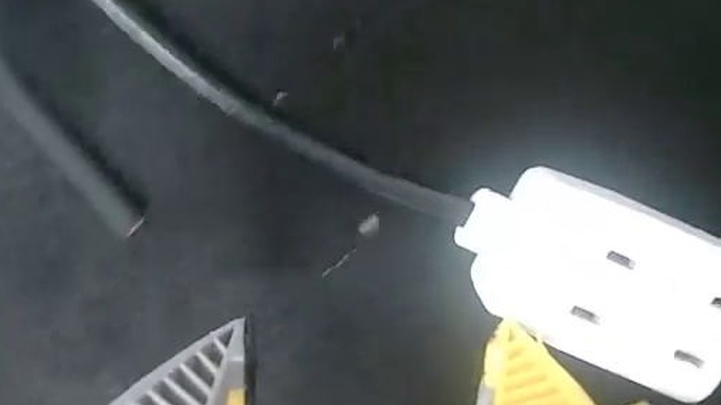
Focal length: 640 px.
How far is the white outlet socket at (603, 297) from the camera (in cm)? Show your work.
Real size ≈ 3.3 cm
Edges: (577, 358), (645, 206)
Size in the image = √((645 - 577)² + (358 - 206)²) = 167 px
Distance from the camera = focal length × real size / size in the image = 640 × 3.3 / 167 = 12.6 cm
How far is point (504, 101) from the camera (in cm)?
12.7
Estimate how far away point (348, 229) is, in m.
0.137
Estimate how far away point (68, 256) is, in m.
0.140
